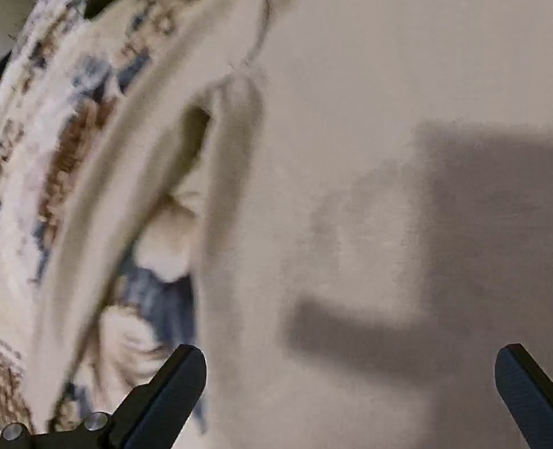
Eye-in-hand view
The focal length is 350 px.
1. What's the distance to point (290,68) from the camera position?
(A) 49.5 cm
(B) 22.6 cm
(B) 22.6 cm
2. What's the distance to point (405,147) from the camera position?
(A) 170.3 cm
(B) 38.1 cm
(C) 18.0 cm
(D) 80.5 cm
(C) 18.0 cm
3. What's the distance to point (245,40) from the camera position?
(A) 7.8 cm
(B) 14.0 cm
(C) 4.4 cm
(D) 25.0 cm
(D) 25.0 cm
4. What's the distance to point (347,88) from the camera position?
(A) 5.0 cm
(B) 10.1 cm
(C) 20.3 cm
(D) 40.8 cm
(C) 20.3 cm
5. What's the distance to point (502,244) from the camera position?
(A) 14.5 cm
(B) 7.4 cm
(A) 14.5 cm
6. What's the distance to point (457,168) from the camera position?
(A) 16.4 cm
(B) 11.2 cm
(A) 16.4 cm
